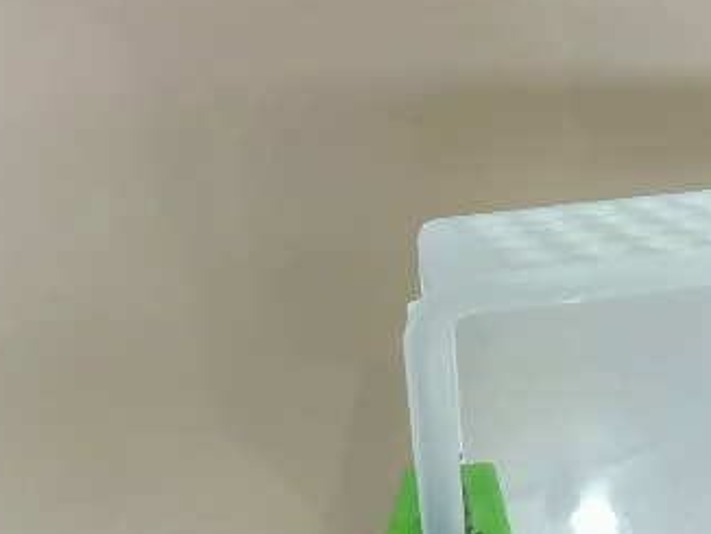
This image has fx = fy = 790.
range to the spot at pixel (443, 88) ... 0.216 m
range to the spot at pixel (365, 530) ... 0.269 m
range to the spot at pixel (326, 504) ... 0.268 m
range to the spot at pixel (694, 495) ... 0.206 m
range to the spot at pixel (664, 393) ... 0.196 m
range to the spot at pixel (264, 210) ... 0.237 m
